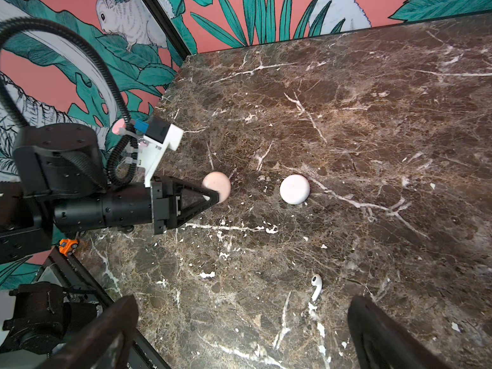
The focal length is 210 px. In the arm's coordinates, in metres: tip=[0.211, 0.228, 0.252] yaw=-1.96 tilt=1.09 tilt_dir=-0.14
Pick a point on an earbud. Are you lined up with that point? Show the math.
Earbud: at (316, 281)
Spot straight below the gripper: (317, 322)
Offset right in the picture ≈ 0.009 m
Offset up in the picture ≈ 0.044 m
Picture right, in the arm's axes = (cos(yaw), sin(yaw)) = (cos(-1.96), sin(-1.96)) = (-0.379, -0.925)
Picture up, in the arm's axes = (-sin(yaw), cos(yaw)) = (0.925, -0.379)
Move = offset right * picture right + offset up * picture up = 0.009 * (-0.379, -0.925) + 0.044 * (0.925, -0.379) = (0.037, -0.025) m
Target = tip + move = (0.211, 0.228) + (0.037, -0.025) = (0.248, 0.203) m
Distance to move = sqrt(0.037^2 + (-0.025)^2) = 0.045 m
Lined up (within 0.02 m)? 0.045 >= 0.02, so no
